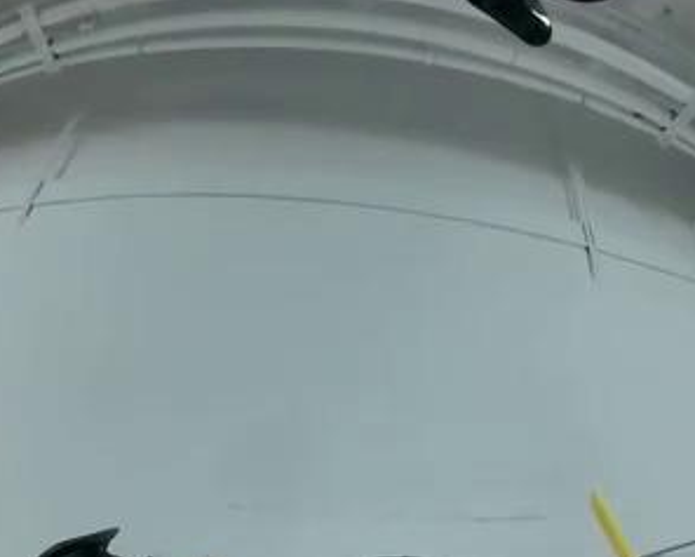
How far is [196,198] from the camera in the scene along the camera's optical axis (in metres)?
1.451

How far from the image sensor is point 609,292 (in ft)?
4.229

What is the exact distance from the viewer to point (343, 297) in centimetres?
121.4

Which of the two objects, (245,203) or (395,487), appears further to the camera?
(245,203)

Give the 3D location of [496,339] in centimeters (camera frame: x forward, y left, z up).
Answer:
(114.8, -51.5, -19.6)

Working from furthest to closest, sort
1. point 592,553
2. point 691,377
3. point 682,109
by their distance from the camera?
1. point 682,109
2. point 691,377
3. point 592,553

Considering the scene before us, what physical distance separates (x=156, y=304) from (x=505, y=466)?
128.9 cm

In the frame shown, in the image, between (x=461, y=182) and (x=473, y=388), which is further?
(x=461, y=182)

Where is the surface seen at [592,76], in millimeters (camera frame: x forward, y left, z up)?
(1362, -1042, 984)

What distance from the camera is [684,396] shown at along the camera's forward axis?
104.4 cm

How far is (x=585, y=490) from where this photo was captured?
0.860 metres

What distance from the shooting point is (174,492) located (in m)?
0.865

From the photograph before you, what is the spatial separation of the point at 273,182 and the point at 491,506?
4.742ft

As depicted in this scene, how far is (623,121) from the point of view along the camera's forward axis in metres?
1.440

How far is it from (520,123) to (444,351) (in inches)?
58.74

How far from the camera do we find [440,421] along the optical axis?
3.248 ft

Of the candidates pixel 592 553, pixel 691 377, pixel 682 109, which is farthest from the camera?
pixel 682 109

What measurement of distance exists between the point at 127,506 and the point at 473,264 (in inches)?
56.18

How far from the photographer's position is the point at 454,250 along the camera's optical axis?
4.404 ft

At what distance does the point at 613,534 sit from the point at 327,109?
1948mm

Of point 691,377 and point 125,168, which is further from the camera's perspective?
point 125,168

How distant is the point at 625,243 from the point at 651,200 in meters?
0.530

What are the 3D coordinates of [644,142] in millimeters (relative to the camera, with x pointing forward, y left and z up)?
(2002, -1967, 1081)
